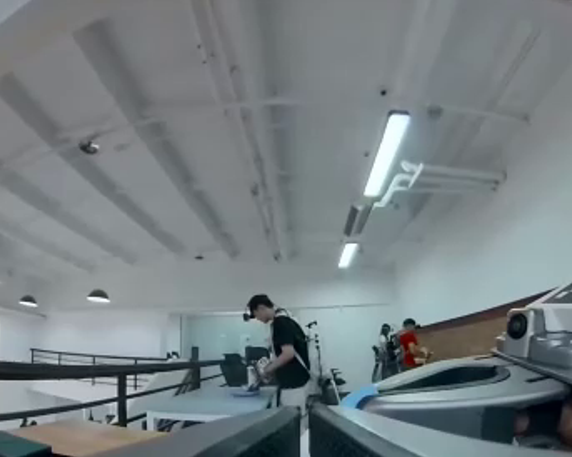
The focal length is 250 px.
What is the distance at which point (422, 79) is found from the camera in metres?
2.034

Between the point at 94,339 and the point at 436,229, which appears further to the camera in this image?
the point at 94,339

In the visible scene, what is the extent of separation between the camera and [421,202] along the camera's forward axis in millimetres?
3857

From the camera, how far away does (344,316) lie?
588.0 centimetres

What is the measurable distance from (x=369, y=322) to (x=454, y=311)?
254.0 centimetres

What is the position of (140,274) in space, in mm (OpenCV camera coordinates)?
(-4093, 1158, 6538)

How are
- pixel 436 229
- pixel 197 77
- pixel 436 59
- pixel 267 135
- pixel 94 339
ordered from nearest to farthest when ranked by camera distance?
pixel 436 59
pixel 197 77
pixel 267 135
pixel 436 229
pixel 94 339

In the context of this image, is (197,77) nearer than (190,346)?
Yes

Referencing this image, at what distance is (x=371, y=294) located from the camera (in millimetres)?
6109

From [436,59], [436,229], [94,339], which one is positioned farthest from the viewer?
[94,339]

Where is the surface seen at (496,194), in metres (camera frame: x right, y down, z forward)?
(2.741, -0.571, 2.744)

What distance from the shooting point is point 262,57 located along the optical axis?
91.02 inches

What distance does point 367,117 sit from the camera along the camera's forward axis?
9.393 ft

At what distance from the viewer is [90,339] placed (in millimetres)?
5701

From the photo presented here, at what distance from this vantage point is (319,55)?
2280 millimetres

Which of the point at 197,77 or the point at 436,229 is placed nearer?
the point at 197,77

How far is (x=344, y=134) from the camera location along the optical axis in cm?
312.5

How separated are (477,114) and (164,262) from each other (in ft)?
23.944

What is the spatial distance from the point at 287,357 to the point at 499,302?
2877 mm

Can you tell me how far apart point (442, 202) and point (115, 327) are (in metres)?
8.217

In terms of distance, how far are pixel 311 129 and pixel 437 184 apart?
5.689 feet

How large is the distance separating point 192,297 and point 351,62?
6067mm

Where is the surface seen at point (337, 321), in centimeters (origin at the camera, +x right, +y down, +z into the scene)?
(127.8, 228.1, 584.0)
